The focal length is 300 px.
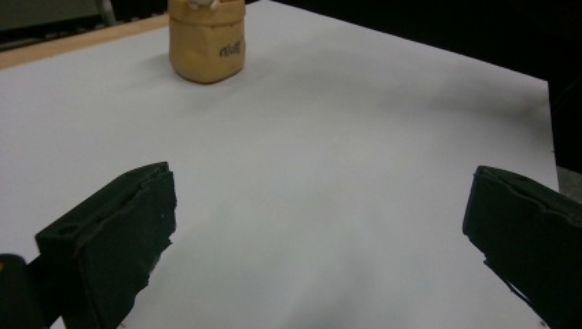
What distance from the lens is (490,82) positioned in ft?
1.30

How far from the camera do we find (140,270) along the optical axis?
0.07m

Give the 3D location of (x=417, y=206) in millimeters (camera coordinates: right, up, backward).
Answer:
(94, -31, -216)

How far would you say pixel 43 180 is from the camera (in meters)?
0.20

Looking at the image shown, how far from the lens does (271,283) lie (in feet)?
0.53

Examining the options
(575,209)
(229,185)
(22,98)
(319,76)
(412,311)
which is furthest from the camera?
(319,76)

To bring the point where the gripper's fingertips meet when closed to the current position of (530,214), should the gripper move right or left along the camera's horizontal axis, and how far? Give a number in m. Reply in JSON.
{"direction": "right", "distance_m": 0.045}

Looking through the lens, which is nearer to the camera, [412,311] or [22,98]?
[412,311]

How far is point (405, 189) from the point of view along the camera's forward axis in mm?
228

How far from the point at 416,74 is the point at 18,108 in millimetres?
428

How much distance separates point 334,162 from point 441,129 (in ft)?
0.44

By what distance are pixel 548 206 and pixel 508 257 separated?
17mm

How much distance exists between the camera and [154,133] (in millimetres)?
247

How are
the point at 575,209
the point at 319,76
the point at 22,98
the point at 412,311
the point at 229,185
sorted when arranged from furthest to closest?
1. the point at 319,76
2. the point at 22,98
3. the point at 229,185
4. the point at 412,311
5. the point at 575,209

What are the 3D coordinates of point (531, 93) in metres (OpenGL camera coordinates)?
(0.314, 0.091, -0.382)

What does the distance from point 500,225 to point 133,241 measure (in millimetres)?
91

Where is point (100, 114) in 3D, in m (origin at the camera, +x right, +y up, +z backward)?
(-0.165, 0.043, -0.258)

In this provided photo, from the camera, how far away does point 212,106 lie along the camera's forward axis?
287 mm

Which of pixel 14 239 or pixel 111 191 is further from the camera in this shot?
pixel 14 239

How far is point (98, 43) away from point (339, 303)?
460mm

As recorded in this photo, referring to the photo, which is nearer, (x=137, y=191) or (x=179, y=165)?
(x=137, y=191)

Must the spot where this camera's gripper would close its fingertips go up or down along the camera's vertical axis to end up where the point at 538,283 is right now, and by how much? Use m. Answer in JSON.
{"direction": "down", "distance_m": 0.021}

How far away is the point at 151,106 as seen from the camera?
276mm

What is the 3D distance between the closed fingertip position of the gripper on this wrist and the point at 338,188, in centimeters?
11.2

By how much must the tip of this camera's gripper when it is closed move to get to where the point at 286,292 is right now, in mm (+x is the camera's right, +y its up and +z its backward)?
(-13, -62, -46)

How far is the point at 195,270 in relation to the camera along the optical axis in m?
0.16

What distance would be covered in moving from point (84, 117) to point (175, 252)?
0.548ft
